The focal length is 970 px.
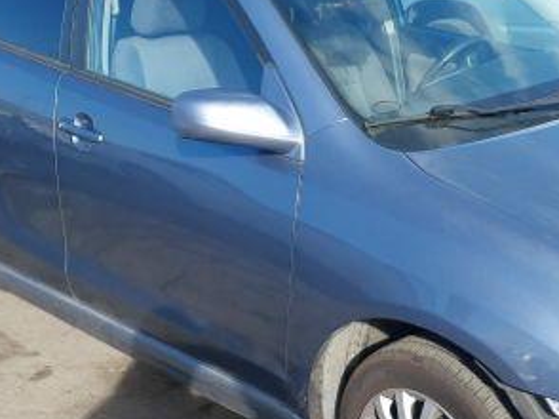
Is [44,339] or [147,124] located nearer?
[147,124]

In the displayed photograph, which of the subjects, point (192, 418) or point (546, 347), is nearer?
point (546, 347)

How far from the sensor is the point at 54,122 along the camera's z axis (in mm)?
3548

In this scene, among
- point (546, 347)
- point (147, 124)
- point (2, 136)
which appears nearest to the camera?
point (546, 347)

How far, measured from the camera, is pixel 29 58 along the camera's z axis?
3.74 m

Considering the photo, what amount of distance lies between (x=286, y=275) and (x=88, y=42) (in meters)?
1.26

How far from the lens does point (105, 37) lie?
3.48 meters

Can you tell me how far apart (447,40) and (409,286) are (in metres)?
1.15

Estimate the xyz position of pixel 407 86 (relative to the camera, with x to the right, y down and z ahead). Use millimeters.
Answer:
(394, -375, 2976)

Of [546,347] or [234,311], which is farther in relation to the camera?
[234,311]

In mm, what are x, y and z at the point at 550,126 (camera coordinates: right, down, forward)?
(814, -250, 2876)

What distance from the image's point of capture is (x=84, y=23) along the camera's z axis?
354cm

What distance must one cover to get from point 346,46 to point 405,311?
3.05 ft

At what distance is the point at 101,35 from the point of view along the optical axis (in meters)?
3.49

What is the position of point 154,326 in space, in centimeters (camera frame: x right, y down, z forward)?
(-42, 40, 338)

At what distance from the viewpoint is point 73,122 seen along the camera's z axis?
3.46 meters

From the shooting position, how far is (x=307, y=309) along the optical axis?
2.74 m

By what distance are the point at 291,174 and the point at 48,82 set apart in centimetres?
126

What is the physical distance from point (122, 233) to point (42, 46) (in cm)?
83

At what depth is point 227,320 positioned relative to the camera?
3046 mm

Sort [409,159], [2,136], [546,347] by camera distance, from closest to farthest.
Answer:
1. [546,347]
2. [409,159]
3. [2,136]

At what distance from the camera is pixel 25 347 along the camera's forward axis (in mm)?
4374

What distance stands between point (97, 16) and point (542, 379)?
210 cm
